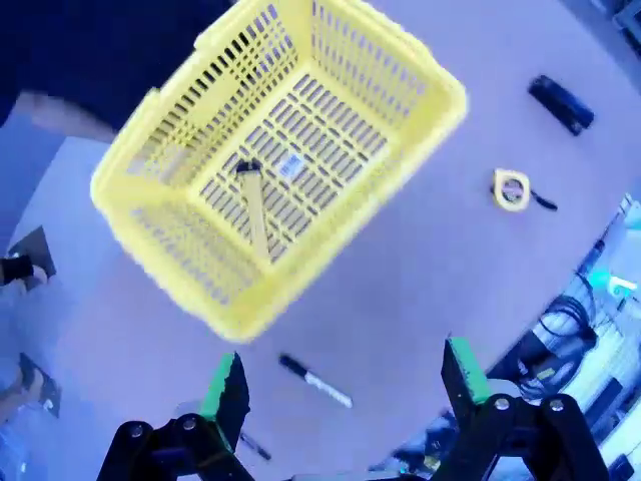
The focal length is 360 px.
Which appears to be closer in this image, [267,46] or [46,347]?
[267,46]

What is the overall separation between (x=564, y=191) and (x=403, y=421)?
472 millimetres

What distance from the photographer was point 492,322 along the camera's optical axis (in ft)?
1.751

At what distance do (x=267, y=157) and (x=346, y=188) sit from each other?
125mm

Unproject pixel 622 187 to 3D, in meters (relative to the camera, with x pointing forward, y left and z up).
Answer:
(0.496, -0.546, 0.125)

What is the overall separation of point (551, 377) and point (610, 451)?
348 millimetres

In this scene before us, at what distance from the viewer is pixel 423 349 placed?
545 mm

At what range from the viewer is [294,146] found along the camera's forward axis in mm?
515

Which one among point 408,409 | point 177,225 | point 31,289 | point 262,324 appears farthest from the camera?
point 31,289

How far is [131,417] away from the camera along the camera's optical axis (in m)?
0.593

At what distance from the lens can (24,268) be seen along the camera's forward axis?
1.410 meters

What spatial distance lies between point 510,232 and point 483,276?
0.081 m

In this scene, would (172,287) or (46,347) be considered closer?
(172,287)

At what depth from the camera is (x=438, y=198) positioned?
1.701 feet

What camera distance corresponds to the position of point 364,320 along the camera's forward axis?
545 mm

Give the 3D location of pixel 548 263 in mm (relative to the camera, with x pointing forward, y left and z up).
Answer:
(519, -368, -12)

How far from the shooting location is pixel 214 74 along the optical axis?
37.7cm
